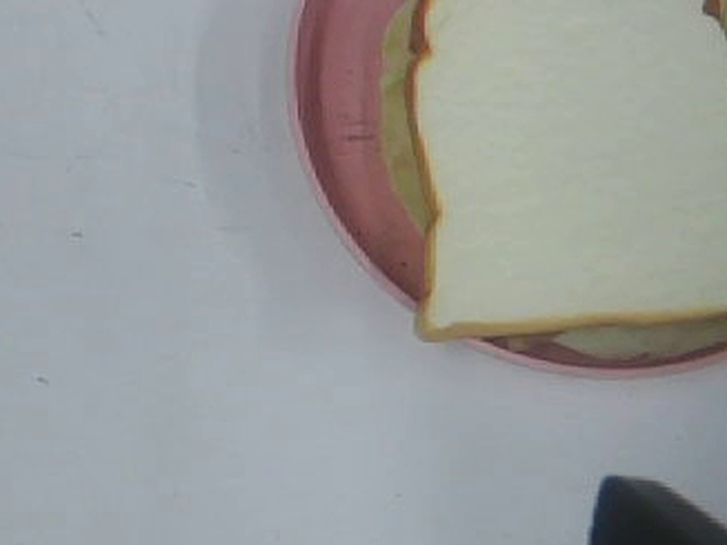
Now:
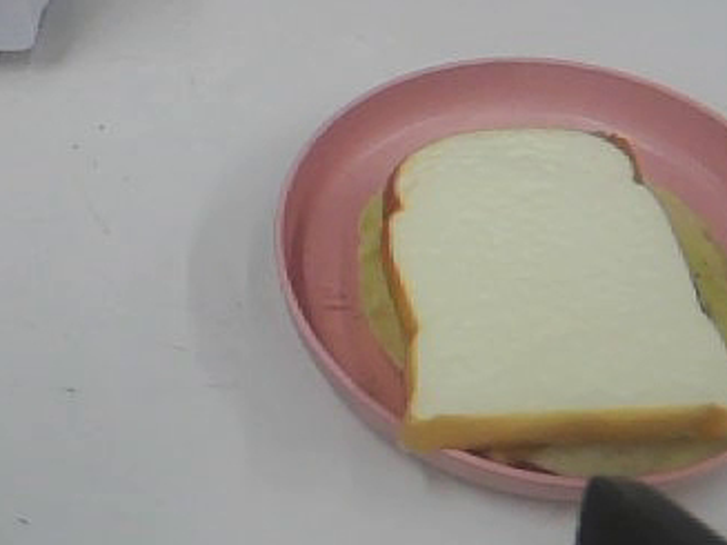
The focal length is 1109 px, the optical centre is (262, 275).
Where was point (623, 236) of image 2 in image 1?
[680, 89]
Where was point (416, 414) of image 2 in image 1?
[432, 321]
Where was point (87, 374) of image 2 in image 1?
[93, 217]
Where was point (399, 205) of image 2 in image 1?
[428, 49]
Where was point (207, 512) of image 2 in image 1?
[223, 374]
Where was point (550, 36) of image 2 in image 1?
out of view
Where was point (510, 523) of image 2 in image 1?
[525, 384]
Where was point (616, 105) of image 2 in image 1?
out of view
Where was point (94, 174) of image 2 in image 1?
out of view
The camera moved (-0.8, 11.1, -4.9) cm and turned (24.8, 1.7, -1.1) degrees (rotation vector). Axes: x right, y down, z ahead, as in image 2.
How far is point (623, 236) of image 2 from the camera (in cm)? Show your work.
In image 1: (680, 89)
Lens distortion: small
Corrected for the turn = (680, 89) rotated by (-24.8, -1.7, 1.1) degrees = (651, 585)
Disparity in y = 585 - 236 = 349 px
Pixels from centre = 585 - 275 = 310 px
Depth = (focal length * move down - pixels from centre * move ahead) / disparity = (1109 * 11.1 - 310 * (-4.9)) / 349 = (12309.9 - (-1519)) / 349 = 13828.9 / 349 = 39.6 cm
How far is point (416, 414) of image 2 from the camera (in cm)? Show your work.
In image 1: (432, 321)
Lens distortion: small
Corrected for the turn = (432, 321) rotated by (-24.8, -1.7, 1.1) degrees = (411, 846)
Disparity in y = 846 - 414 = 432 px
Pixels from centre = 846 - 275 = 571 px
Depth = (focal length * move down - pixels from centre * move ahead) / disparity = (1109 * 11.1 - 571 * (-4.9)) / 432 = (12309.9 - (-2797.9)) / 432 = 15107.8 / 432 = 35.0 cm
